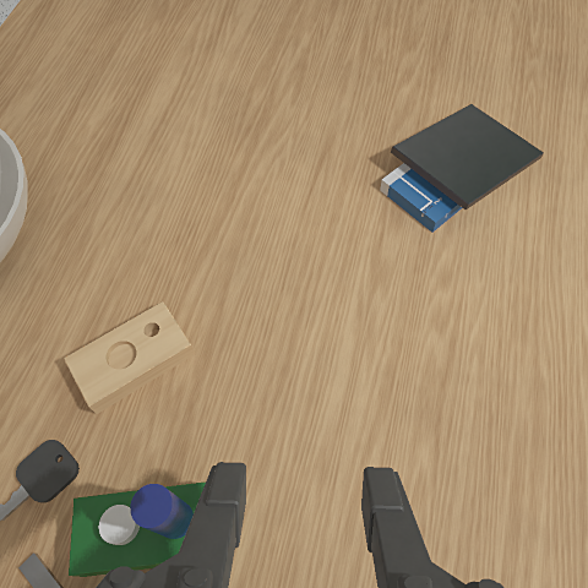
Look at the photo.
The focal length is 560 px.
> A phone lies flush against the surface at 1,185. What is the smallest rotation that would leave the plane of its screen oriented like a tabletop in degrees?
43°
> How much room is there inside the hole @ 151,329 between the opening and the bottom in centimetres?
0.9 cm
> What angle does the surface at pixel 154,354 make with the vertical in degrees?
90°
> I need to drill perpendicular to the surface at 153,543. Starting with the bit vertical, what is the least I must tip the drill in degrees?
0°
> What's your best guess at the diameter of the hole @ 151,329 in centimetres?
0.9 cm
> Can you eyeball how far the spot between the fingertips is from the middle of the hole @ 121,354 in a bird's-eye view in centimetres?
13.1 cm
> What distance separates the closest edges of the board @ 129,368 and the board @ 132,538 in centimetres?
4.5 cm
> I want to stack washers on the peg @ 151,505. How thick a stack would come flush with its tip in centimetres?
4.4 cm
